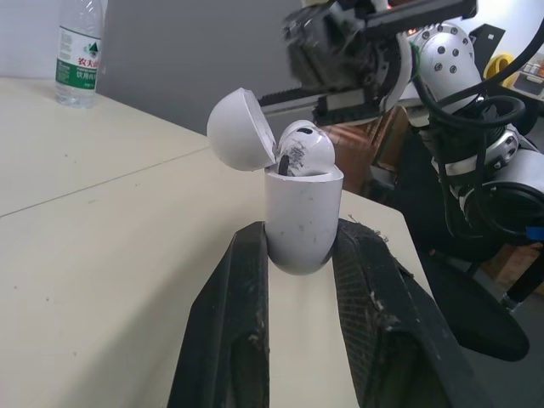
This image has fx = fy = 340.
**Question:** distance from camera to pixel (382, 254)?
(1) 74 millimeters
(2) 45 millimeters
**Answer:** 1

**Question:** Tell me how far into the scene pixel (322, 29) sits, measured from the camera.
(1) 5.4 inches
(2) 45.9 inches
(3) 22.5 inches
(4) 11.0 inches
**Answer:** 1

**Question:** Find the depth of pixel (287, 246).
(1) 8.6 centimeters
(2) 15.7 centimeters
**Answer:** 1

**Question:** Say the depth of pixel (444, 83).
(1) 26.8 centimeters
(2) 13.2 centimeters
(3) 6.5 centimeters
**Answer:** 1

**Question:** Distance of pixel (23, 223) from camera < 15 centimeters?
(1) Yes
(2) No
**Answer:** 2

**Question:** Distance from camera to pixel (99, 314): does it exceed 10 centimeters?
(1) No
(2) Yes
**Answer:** 2

